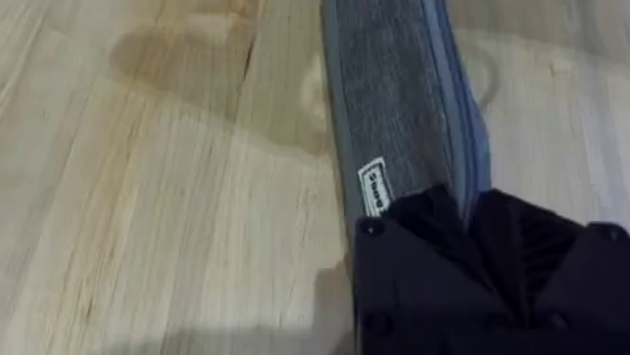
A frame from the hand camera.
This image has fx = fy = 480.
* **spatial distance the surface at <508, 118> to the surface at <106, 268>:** 25.9 cm.
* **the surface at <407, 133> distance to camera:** 21.8 cm.
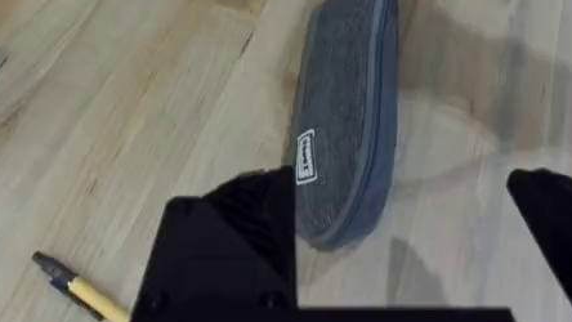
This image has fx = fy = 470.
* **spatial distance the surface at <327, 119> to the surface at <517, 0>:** 30.2 cm.
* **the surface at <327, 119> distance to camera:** 31.4 cm.
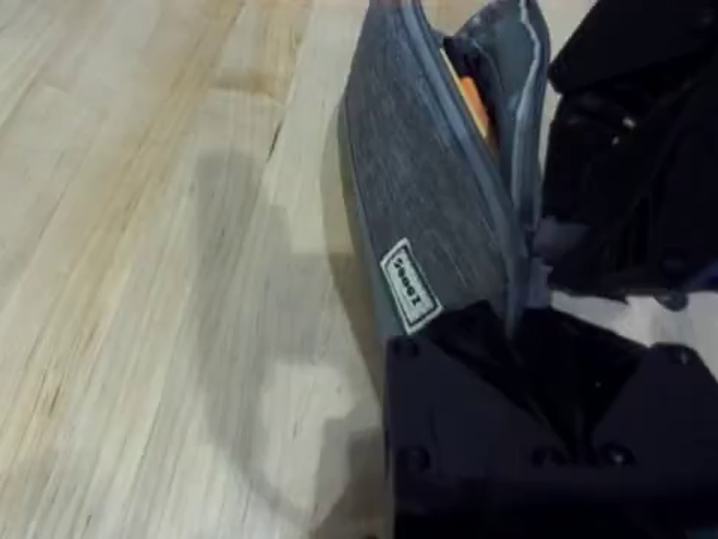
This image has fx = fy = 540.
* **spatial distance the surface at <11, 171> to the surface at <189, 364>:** 14.0 cm.
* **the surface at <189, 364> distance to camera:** 24.3 cm.
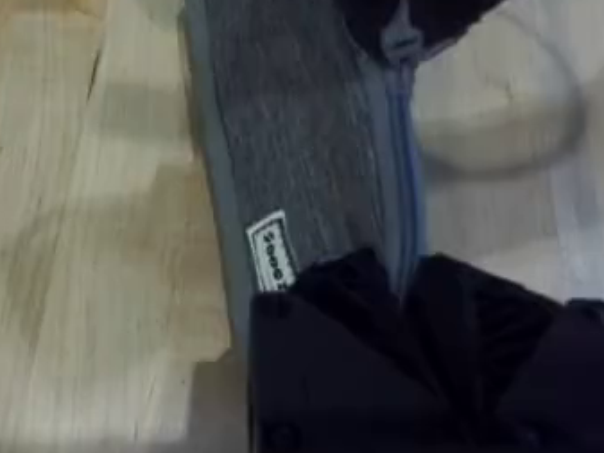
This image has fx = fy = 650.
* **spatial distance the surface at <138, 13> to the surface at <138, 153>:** 8.1 cm.
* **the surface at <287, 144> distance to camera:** 23.8 cm.
